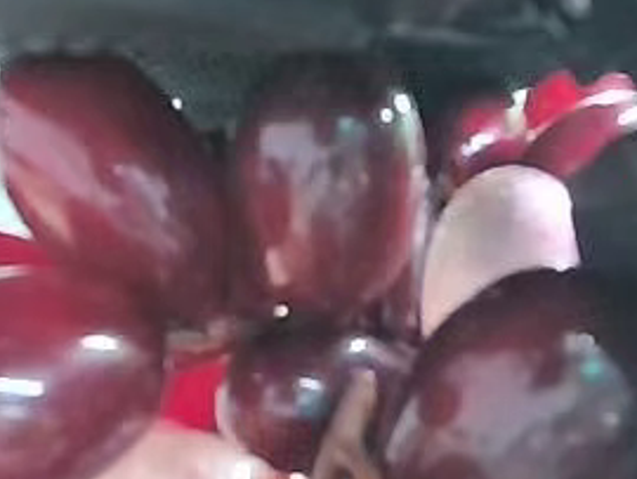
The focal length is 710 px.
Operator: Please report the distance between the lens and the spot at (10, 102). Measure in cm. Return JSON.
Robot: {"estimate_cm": 7.1}
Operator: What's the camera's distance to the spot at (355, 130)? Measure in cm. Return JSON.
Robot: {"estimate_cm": 7.3}
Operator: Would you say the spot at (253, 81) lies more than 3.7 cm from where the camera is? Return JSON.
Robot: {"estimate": true}
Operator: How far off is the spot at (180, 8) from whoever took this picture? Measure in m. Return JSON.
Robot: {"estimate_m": 0.062}
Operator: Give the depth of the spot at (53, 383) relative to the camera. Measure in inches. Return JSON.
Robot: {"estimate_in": 2.4}
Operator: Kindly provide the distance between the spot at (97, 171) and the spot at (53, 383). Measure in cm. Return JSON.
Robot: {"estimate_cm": 2.2}
